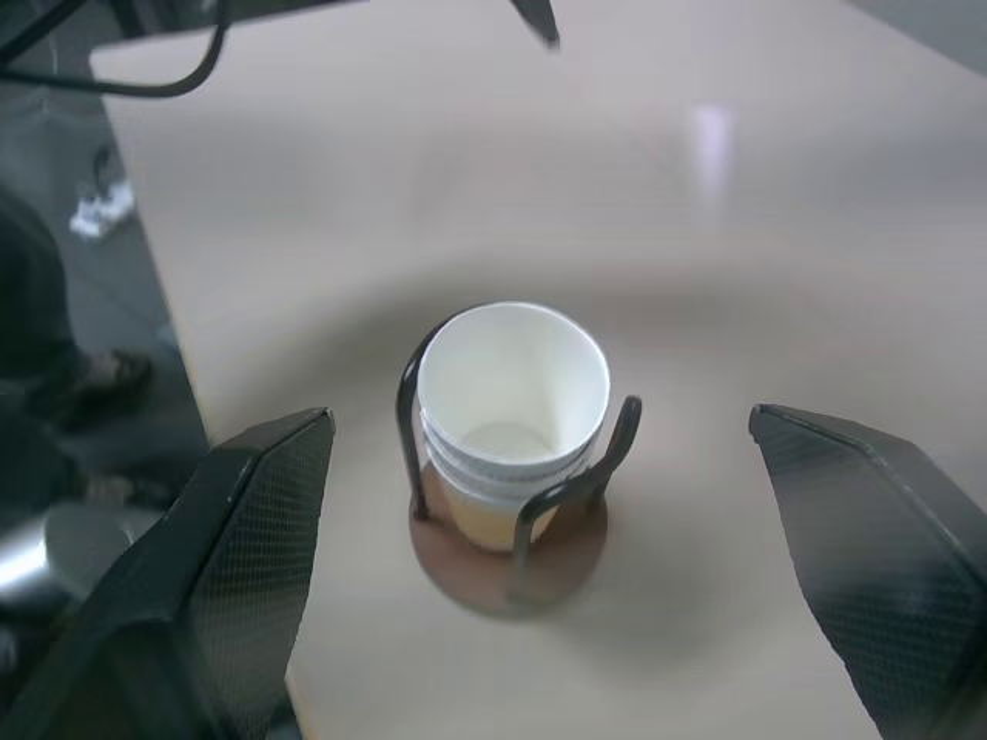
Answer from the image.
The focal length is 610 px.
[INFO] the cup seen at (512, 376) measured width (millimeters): 72
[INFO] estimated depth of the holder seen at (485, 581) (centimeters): 30.0
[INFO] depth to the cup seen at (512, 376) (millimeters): 258
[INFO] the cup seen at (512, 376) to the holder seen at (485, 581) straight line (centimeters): 11.1
